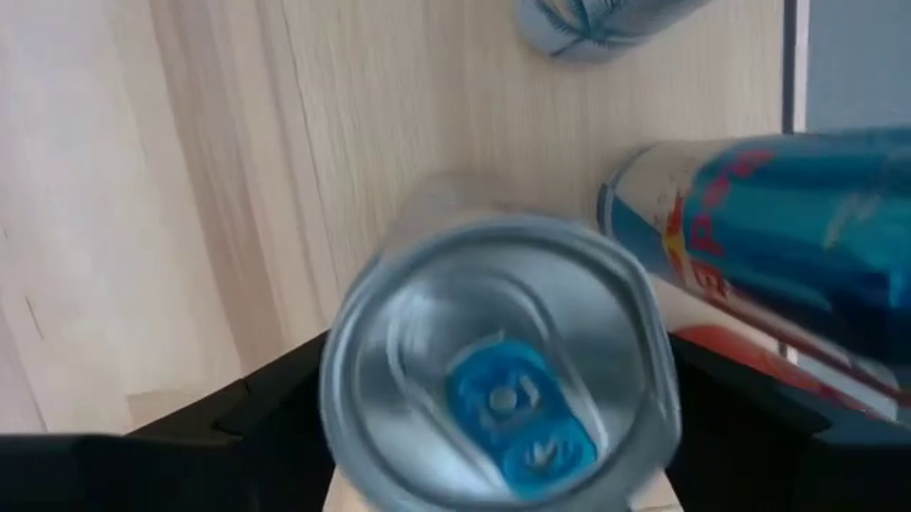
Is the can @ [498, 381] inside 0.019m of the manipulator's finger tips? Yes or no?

no

